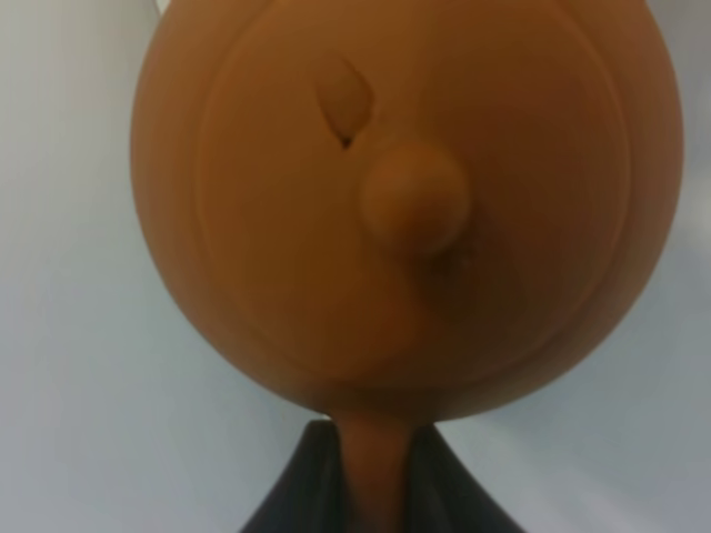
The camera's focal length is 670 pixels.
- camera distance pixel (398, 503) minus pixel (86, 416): -6 inches.
